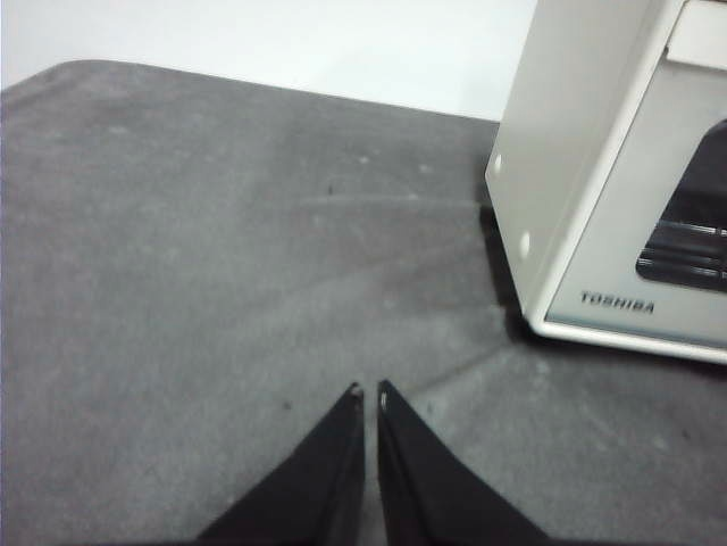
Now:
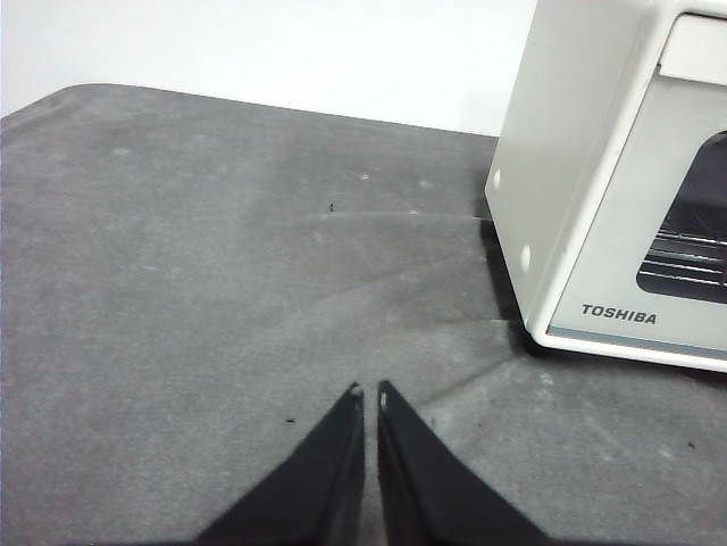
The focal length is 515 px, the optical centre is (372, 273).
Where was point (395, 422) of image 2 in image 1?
on the gripper
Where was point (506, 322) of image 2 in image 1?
[503, 309]
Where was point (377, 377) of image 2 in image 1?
[375, 364]
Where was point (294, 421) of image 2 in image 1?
[291, 406]
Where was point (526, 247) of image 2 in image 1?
[526, 235]
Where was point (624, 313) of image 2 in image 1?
[622, 302]
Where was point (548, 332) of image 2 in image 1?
[546, 321]
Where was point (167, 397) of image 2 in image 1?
[163, 380]
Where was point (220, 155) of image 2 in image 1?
[218, 135]
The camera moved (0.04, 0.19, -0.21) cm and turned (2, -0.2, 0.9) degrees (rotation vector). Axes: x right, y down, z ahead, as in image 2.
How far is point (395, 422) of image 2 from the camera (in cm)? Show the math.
In image 1: it moves with the camera, so can't triangulate
Estimated depth ≈ 9.7 cm
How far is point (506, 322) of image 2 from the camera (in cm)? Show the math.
In image 1: (503, 309)
Lens distortion: small
With the camera's turn undone = (503, 309) rotated by (-2, 0.2, -0.9) degrees = (506, 325)
Disparity in y = 325 - 322 = 3 px, too small to triangulate
Estimated depth ≈ 35.3 cm
